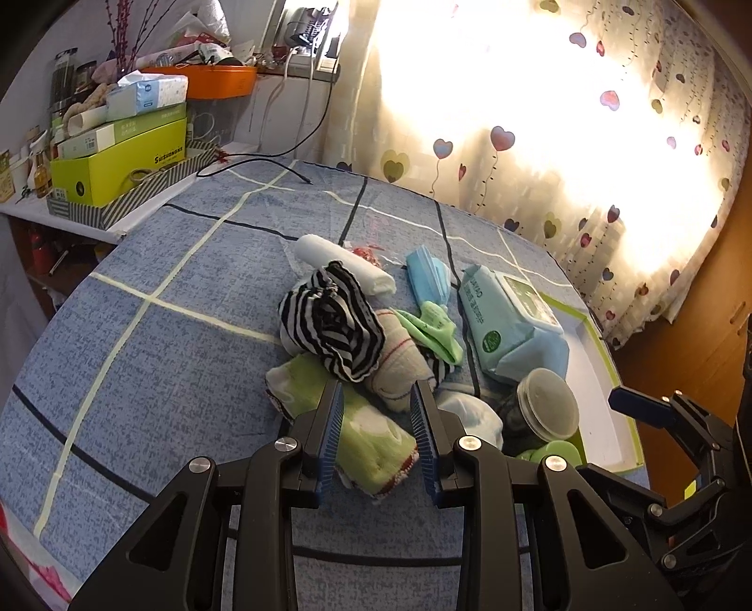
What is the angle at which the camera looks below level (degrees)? 41
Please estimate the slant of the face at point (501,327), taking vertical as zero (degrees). 18
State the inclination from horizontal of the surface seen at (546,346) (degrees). 43
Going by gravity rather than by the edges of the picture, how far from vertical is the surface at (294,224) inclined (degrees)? 90
